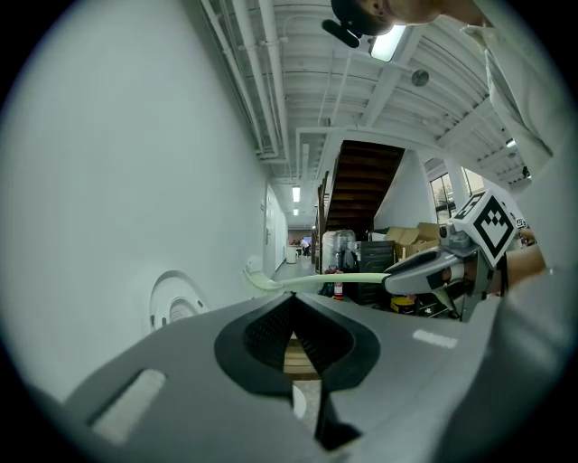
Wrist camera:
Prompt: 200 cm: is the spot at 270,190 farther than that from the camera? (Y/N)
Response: Y

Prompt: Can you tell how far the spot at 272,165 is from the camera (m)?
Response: 2.548 m

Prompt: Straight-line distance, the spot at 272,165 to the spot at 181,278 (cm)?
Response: 252.3 cm

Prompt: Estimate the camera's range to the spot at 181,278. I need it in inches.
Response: 20.2 in

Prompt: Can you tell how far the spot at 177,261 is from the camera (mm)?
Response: 563 mm

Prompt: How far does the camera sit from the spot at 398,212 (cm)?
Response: 231.8 cm

